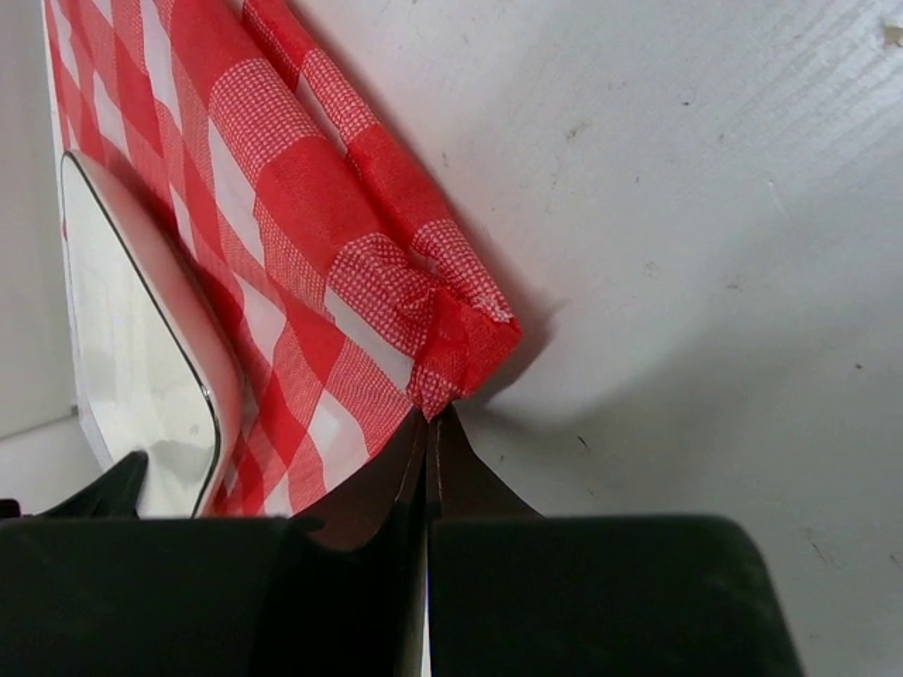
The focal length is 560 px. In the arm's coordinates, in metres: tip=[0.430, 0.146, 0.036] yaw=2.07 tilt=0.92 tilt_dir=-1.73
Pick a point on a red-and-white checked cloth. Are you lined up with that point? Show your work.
Red-and-white checked cloth: at (359, 309)
Where the gripper would land if it went straight down: (453, 406)
Gap right in the picture ≈ -0.001 m
Gap up in the picture ≈ 0.034 m
Picture right, in the arm's axes = (cos(yaw), sin(yaw)) = (cos(2.07), sin(2.07)) = (-0.479, 0.878)
Picture up, in the arm's axes = (-sin(yaw), cos(yaw)) = (-0.878, -0.479)
Move = gap right × picture right + gap up × picture up = -0.001 × (-0.479, 0.878) + 0.034 × (-0.878, -0.479) = (-0.029, -0.017) m
New position = tip + move = (0.430, 0.146) + (-0.029, -0.017) = (0.401, 0.129) m
Distance to move = √((-0.029)² + (-0.017)²) = 0.034 m
Lined up (within 0.02 m)? 0.034 ≥ 0.02, so no
